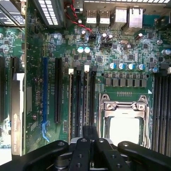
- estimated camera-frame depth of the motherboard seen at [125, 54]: 205 mm.
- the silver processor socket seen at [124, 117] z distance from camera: 201 mm.
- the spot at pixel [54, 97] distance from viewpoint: 199 mm.
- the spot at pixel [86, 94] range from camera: 198 mm.
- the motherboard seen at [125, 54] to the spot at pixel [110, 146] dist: 143 mm.
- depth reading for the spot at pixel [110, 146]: 102 mm.
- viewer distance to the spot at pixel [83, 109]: 199 mm.
